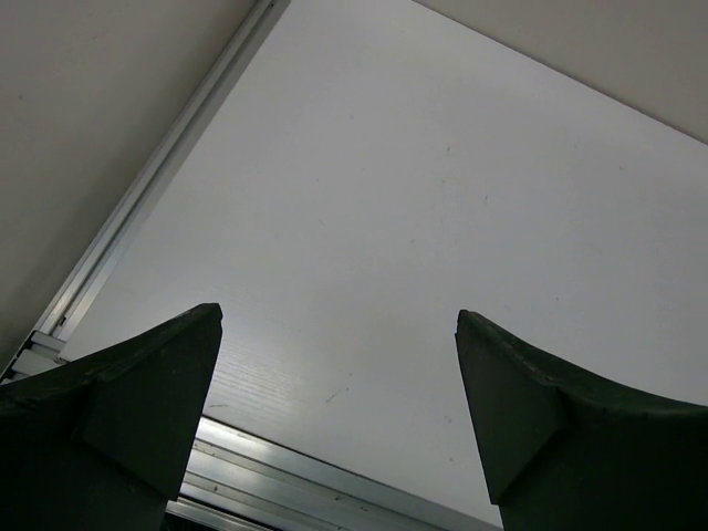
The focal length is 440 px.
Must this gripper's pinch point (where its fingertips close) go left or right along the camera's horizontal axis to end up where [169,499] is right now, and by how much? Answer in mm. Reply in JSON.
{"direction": "left", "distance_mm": 42}

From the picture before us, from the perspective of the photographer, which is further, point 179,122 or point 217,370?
point 179,122

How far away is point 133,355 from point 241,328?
0.367m

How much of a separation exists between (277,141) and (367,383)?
0.316 m

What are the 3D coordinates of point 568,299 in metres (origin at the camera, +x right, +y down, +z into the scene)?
(0.280, 0.039, 0.565)

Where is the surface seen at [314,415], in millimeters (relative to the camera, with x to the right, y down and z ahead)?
(-40, 148, 441)

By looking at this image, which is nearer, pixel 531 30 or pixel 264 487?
pixel 264 487

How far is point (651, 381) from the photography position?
549mm

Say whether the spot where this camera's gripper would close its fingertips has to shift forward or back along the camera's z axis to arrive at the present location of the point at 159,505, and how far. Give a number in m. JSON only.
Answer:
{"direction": "back", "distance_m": 0.043}

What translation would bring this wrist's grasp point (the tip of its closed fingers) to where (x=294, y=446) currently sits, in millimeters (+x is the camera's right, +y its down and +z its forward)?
(-52, 158, 277)

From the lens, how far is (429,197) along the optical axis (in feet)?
1.877

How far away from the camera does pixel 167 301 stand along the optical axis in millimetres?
447

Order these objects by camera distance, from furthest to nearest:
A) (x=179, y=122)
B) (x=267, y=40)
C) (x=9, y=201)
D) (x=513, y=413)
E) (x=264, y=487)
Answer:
(x=267, y=40)
(x=179, y=122)
(x=264, y=487)
(x=9, y=201)
(x=513, y=413)

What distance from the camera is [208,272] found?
1.535 ft

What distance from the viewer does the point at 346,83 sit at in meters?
0.612

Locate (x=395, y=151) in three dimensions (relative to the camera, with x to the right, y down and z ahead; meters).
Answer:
(0.056, -0.160, 0.587)

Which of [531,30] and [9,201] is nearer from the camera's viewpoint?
[9,201]

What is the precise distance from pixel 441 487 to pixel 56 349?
404 mm

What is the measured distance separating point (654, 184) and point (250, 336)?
0.664 metres

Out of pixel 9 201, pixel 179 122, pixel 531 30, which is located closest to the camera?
pixel 9 201

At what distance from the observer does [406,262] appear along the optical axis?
0.528 metres

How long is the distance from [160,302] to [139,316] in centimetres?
2.4

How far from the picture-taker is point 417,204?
564 mm

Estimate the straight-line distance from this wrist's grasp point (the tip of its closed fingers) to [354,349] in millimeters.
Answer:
333

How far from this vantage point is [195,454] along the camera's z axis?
40.8 cm

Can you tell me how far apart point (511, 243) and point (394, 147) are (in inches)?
7.99

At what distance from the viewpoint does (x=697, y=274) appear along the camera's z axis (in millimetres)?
635
